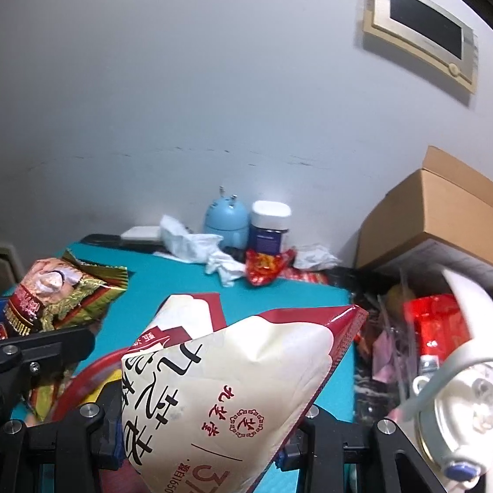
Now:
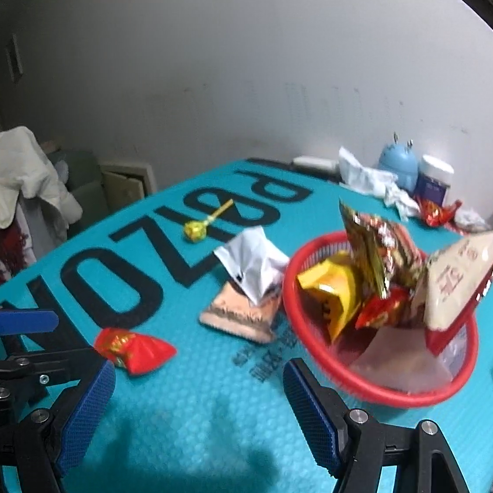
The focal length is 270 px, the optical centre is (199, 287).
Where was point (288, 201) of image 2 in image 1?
hidden
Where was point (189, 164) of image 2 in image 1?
[42, 242]
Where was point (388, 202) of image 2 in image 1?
[209, 270]
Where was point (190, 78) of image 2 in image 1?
[31, 157]
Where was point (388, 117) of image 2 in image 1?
[214, 170]
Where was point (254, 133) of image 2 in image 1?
[89, 208]
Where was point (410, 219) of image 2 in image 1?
[235, 282]
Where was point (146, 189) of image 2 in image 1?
[13, 269]
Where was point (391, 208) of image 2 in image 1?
[213, 274]
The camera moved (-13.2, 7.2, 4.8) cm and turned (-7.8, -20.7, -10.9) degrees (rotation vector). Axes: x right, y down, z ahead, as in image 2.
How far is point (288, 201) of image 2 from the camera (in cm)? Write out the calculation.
In image 1: hidden, so can't triangulate
Depth ≈ 40.1 cm
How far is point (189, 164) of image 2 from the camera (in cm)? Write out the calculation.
In image 1: (42, 242)
Lens distortion: too large to triangulate
Depth ≈ 78.2 cm
